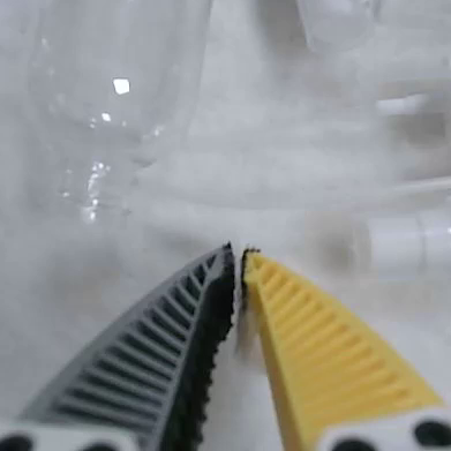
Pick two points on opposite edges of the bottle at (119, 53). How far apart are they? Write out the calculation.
Real size: about 5.1 cm
Edge pixels: (35, 40), (200, 66)
Apparent size = sqrt((200 - 35)^2 + (66 - 40)^2) = 167 px
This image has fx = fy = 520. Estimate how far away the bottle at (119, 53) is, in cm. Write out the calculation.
Distance from the camera = focal length * real size / apparent size = 520 * 5.1 / 167 = 15.9 cm
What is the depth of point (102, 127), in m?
0.151
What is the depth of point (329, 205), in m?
0.143
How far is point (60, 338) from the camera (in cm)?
14.2
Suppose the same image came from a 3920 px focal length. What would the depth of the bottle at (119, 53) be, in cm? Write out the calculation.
Distance from the camera = focal length * real size / apparent size = 3920 * 5.1 / 167 = 119.7 cm
